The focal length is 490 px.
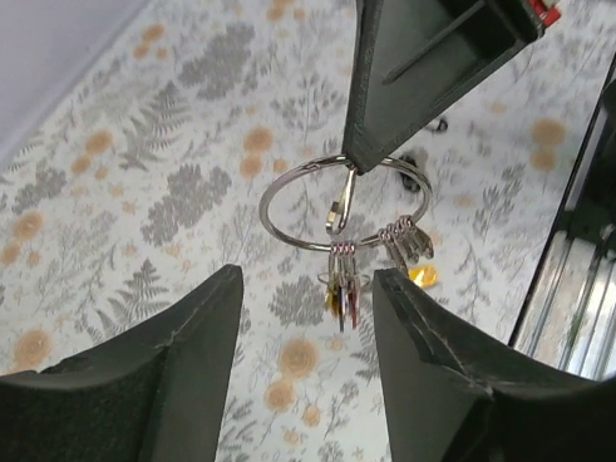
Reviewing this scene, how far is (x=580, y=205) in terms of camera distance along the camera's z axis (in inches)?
20.06

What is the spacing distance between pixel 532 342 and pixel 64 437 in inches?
19.27

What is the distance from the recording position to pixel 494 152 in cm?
56.6

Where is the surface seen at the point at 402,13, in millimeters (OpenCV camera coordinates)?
(38, -87, 192)

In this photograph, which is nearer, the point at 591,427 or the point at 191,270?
the point at 591,427

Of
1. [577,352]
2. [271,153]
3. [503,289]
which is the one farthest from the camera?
[271,153]

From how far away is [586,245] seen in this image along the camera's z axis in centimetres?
49.9

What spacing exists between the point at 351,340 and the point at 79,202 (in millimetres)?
405

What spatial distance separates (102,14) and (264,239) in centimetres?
50.7

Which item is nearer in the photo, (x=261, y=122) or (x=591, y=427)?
(x=591, y=427)

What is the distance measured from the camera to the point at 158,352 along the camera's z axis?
0.081 meters

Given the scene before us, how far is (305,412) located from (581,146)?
42.5 cm

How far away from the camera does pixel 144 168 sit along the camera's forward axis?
2.140 feet

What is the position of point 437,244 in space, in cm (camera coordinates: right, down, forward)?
(14.1, 1.4, 53.0)

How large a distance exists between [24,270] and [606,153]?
2.271 ft

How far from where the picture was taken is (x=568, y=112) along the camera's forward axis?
57.1cm

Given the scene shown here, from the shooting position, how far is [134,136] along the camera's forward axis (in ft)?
2.236

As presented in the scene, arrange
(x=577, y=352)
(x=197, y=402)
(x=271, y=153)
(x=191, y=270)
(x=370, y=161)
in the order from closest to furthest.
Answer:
(x=197, y=402)
(x=370, y=161)
(x=577, y=352)
(x=191, y=270)
(x=271, y=153)

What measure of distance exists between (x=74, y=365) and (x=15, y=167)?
741 millimetres

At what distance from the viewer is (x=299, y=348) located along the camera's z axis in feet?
1.668

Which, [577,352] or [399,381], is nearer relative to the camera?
[399,381]

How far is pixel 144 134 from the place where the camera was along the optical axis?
679 millimetres

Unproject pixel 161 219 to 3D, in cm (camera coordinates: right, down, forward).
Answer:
(-18.3, -1.5, 61.1)
